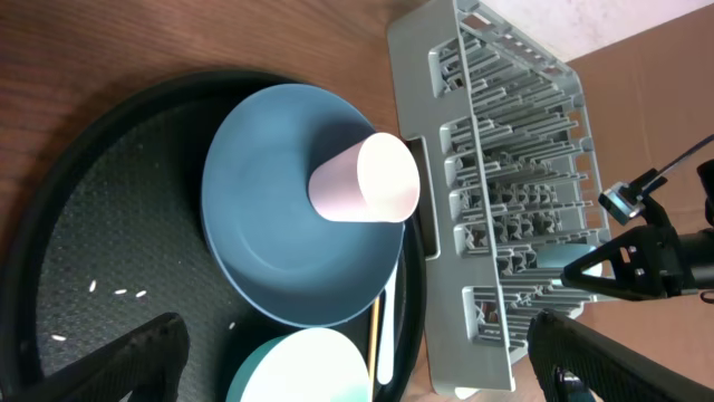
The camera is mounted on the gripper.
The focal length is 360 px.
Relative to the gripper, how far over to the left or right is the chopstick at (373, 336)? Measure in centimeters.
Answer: right 1.4
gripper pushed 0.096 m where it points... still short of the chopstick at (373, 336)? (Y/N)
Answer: Y
